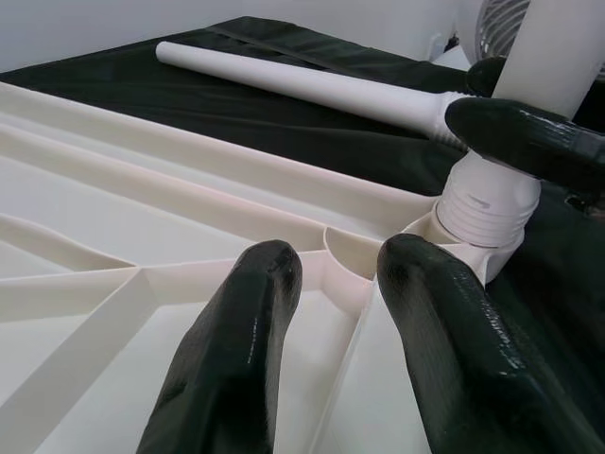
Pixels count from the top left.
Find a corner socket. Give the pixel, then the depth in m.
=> (482, 203), 0.18 meters
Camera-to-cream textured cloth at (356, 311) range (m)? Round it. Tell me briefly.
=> There isn't a cream textured cloth in this view.
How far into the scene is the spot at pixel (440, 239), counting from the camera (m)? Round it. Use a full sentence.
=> Measured from the camera, the spot at pixel (440, 239) is 0.20 meters away.
